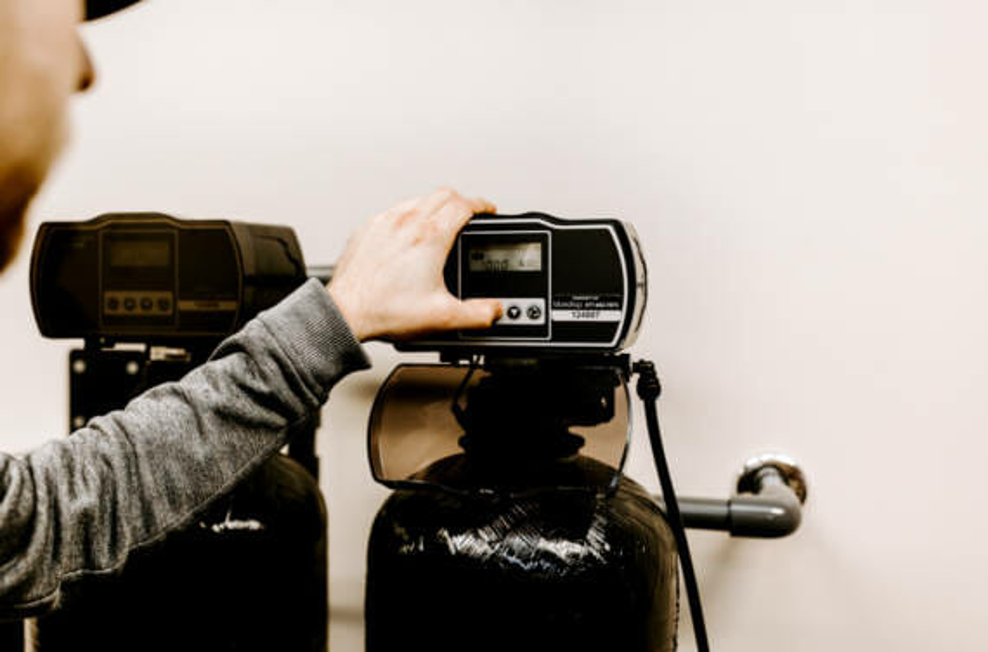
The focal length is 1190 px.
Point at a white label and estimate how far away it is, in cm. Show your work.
Location: (586, 314)
Endpoints: (553, 314), (619, 314)
Span in pixels = 619 - 553 = 66 px
Real span ≈ 5.2 cm
Distance = focal length * real span / span in pixels = 1190 * 5.2 / 66 = 93.8 cm
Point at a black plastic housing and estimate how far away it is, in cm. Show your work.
Location: (160, 276)
Endpoints: (32, 283), (302, 269)
Span in pixels = sqrt((302 - 32)^2 + (283 - 269)^2) = 270 px
Real span ≈ 24.4 cm
Distance = focal length * real span / span in pixels = 1190 * 24.4 / 270 = 107.5 cm
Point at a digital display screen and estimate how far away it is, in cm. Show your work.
Location: (507, 257)
Endpoints: (467, 257), (541, 257)
Span in pixels = 541 - 467 = 74 px
Real span ≈ 6.0 cm
Distance = focal length * real span / span in pixels = 1190 * 6.0 / 74 = 96.5 cm
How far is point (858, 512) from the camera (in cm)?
125.0
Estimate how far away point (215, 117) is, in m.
1.412
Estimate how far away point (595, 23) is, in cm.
129.2
